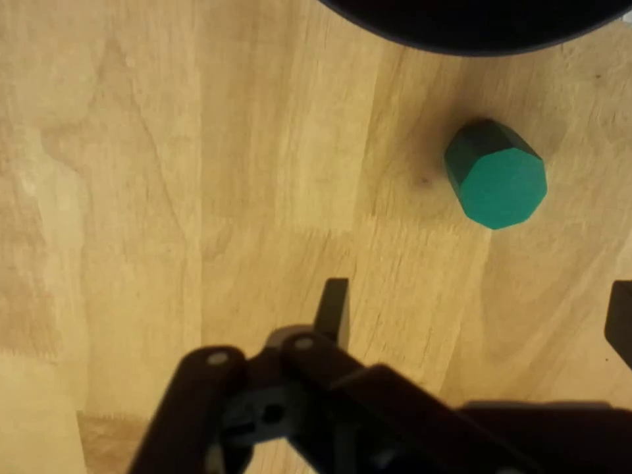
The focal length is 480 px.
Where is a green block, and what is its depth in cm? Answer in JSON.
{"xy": [494, 165], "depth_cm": 20.2}
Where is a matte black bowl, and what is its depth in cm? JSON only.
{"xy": [453, 27], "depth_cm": 16.1}
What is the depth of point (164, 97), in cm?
21.6
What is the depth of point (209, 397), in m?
0.095
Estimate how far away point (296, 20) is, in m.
0.204
